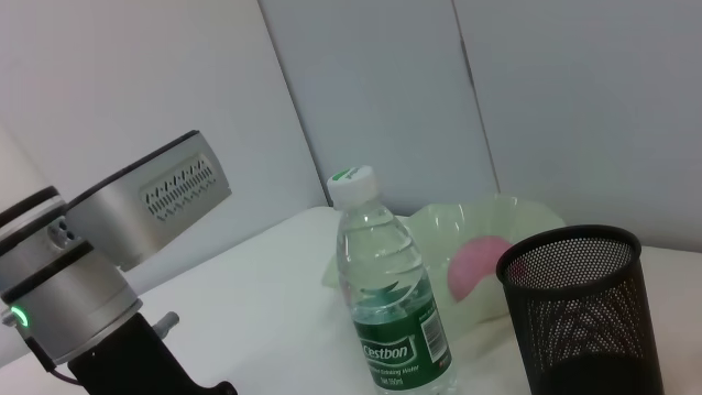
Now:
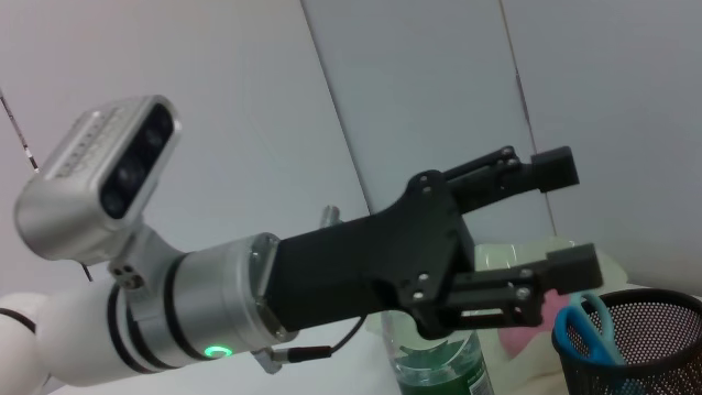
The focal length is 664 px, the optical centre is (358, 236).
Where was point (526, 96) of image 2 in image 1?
[471, 57]
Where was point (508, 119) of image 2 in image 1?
[455, 81]
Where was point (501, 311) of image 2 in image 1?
moved
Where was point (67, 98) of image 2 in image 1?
[10, 63]
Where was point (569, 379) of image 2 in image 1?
[513, 307]
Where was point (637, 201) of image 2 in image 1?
[576, 156]
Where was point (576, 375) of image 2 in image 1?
[519, 303]
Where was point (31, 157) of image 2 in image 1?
out of view
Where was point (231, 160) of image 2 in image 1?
[181, 128]
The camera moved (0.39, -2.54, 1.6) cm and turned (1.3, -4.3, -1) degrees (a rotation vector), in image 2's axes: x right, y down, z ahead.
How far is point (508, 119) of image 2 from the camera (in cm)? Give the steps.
Match in image 1: (455, 81)
Lens distortion: small
Without the rotation = (455, 81) rotated by (-1.3, 4.3, 1) degrees = (509, 97)
Shift in y = 97 − 119 = -22 px
Pixels from centre = 97 − 236 = -139 px
Depth = (focal length × move down − pixels from centre × move ahead) / shift = (664 × (-2.54) − (-139) × 1.6) / (-22) = (-1686.56 − (-222.4)) / (-22) = -1464.16 / (-22) = 66.6 cm
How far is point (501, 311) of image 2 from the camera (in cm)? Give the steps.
Match in image 1: it moved, so can't triangulate
Depth ≈ 28.4 cm
